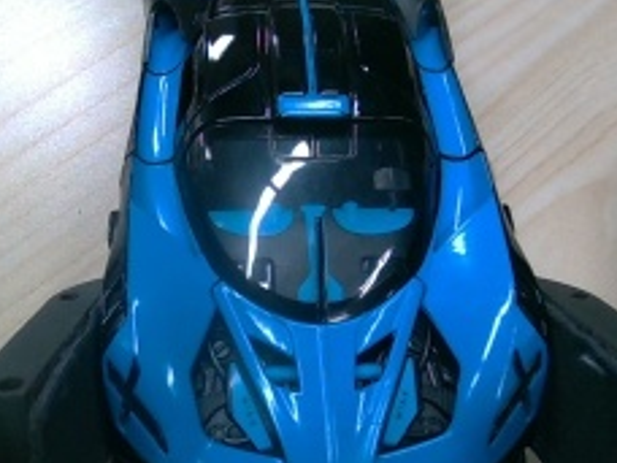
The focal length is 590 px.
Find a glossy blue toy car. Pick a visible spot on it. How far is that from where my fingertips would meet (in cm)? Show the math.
Where the fingertips would meet: at (310, 318), depth ~ 11.4 cm
Glossy blue toy car: at (326, 328), depth ~ 7.8 cm
Forward = object depth - fingertip depth = 7.8 - 11.4 = -3.6 cm
Right of the fingertips ~ -0.1 cm
Down from the fingertips ~ -0.1 cm
Straight-line distance = sqrt(forward**2 + right**2 + down**2) = sqrt((-3.6)**2 + (-0.1)**2 + (-0.1)**2) = 3.6 cm
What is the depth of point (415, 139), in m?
0.088
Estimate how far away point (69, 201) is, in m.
0.127
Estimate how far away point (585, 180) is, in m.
0.131
